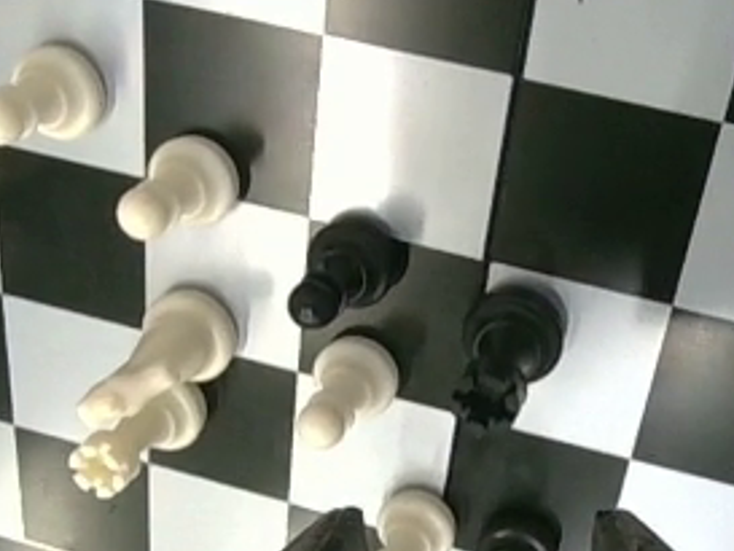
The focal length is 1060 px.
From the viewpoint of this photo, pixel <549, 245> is 17.6cm away.
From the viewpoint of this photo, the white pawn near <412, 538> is 19.8cm away.
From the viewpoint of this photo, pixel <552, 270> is 17.8cm away.
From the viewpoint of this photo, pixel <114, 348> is 21.5cm away.
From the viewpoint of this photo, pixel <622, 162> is 16.7cm away.
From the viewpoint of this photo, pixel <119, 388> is 18.2cm away.
